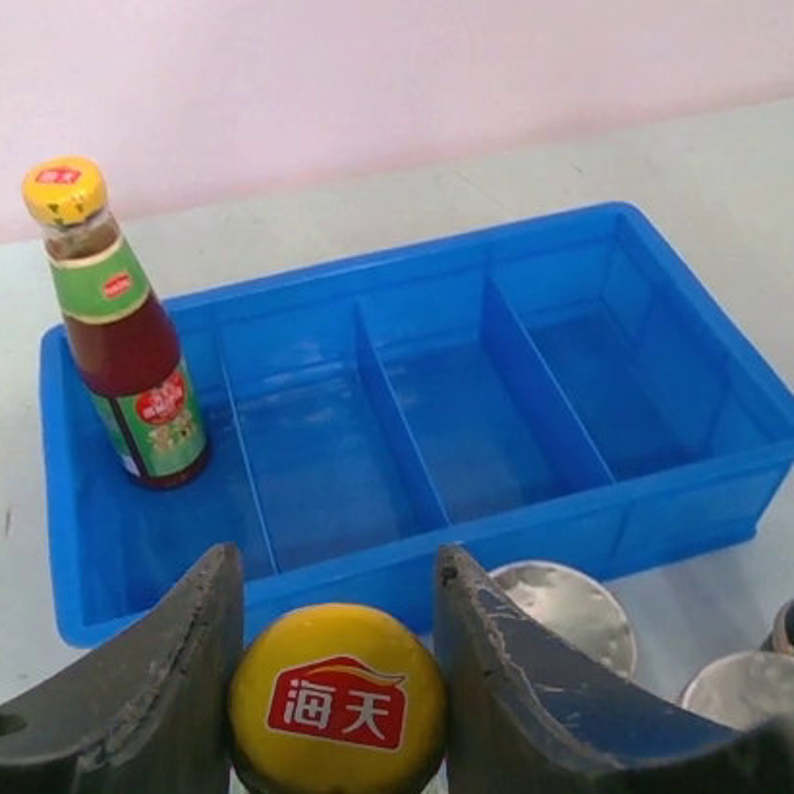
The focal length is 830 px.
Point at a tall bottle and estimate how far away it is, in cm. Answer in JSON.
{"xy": [120, 329], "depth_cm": 38.2}
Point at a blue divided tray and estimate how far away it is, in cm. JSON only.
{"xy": [497, 391], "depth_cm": 51.0}
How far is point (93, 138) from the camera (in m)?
0.601
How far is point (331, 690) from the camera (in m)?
0.115
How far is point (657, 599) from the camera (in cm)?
42.2
